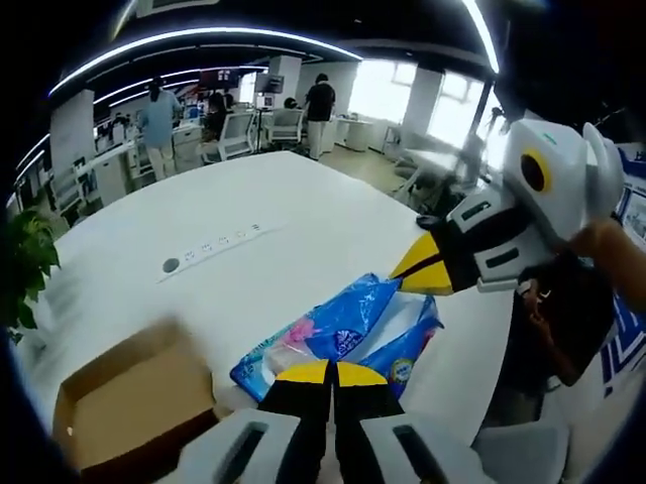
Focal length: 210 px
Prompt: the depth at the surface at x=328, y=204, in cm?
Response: about 60.1 centimetres

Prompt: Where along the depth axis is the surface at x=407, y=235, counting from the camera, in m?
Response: about 0.551 metres

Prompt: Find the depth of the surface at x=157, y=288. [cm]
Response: about 29.3 centimetres

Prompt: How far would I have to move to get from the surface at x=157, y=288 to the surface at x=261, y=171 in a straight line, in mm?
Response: about 592 millimetres

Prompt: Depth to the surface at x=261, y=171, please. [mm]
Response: about 731 millimetres

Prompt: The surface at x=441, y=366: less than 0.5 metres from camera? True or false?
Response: true

